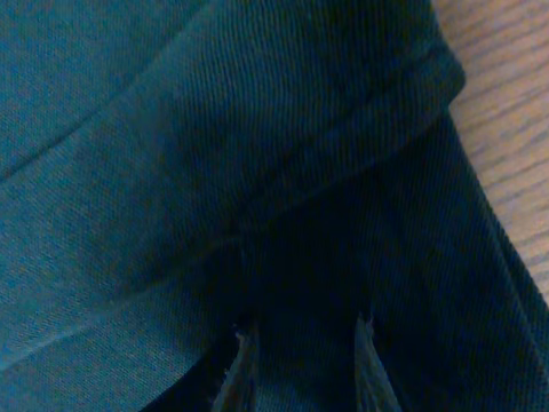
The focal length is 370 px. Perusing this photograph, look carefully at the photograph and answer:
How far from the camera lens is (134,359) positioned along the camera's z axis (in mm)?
111

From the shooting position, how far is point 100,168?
106mm

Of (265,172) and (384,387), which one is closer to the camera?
(384,387)

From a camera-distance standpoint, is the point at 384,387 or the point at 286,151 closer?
the point at 384,387

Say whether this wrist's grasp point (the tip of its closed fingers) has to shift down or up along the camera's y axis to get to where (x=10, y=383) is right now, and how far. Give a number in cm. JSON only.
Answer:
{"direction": "down", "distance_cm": 2.1}

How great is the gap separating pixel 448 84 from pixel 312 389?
8.6 centimetres

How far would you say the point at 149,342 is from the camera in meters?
0.11

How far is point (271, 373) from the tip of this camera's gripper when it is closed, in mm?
16

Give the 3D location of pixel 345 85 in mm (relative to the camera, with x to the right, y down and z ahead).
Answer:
(17, -29, 88)

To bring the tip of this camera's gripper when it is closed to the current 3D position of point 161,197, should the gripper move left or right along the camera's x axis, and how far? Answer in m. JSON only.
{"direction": "left", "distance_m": 0.038}

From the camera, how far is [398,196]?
8.9 centimetres

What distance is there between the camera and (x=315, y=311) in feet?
0.32

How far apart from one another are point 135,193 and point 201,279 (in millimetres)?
30

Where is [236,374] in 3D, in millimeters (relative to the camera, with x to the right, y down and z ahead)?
(-8, 34, 76)

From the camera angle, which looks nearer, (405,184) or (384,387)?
(384,387)

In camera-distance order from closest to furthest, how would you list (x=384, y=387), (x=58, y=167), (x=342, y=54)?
(x=384, y=387), (x=342, y=54), (x=58, y=167)

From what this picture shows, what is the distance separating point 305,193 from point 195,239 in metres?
0.03

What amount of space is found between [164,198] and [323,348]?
58 mm

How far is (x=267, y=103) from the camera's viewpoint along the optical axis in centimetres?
9.1

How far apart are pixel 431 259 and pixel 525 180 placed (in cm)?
3.0

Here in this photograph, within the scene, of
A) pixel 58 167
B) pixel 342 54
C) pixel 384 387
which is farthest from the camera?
pixel 58 167

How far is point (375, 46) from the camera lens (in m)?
0.09

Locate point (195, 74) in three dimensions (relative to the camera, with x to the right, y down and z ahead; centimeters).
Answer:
(-2.0, -3.3, 9.5)

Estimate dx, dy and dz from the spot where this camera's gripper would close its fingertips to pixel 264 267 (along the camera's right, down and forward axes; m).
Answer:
(-0.011, -0.018, 0.004)

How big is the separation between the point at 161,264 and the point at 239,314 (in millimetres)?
25

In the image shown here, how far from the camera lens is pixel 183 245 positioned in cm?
10.3

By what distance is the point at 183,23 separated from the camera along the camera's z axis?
96mm
